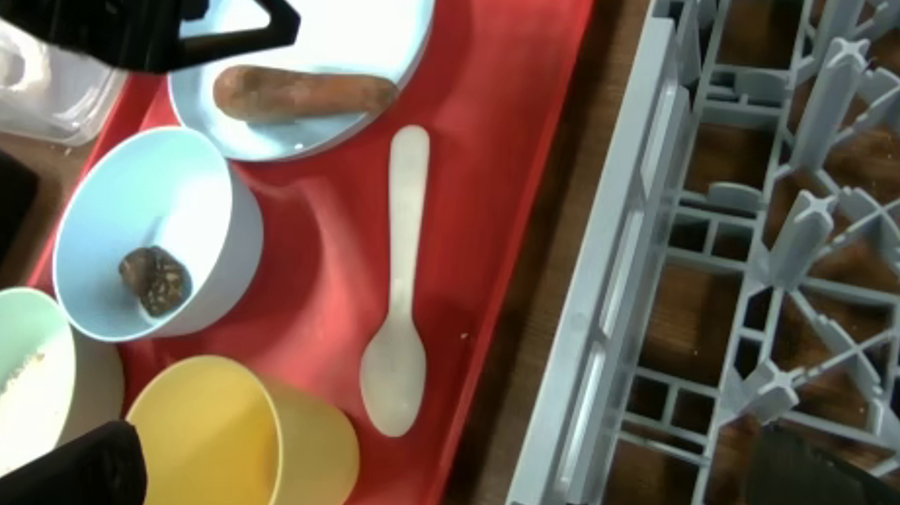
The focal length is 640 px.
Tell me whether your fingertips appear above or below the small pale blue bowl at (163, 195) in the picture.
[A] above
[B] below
B
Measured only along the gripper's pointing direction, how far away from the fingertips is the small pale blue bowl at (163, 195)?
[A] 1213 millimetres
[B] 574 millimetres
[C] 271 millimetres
C
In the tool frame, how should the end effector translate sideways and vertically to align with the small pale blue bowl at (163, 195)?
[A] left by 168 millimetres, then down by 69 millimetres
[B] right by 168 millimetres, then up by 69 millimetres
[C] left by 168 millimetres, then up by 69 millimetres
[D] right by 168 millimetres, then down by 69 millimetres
A
